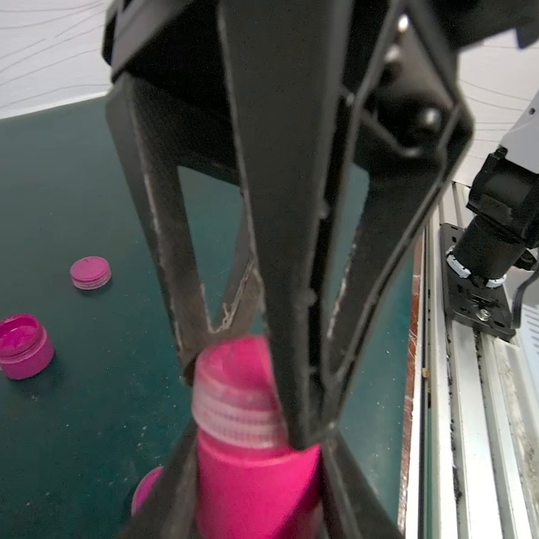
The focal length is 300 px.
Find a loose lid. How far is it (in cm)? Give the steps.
Position in the image: (89, 272)
Opposite edges: (86, 257), (95, 290)
Apparent size = sqrt((95 - 86)^2 + (290 - 257)^2) = 34 px
Real size: about 3.5 cm
Distance from the camera = focal length * real size / apparent size = 300 * 3.5 / 34 = 30.9 cm
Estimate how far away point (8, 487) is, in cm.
17.3
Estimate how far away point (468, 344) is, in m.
0.31
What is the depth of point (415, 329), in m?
0.32
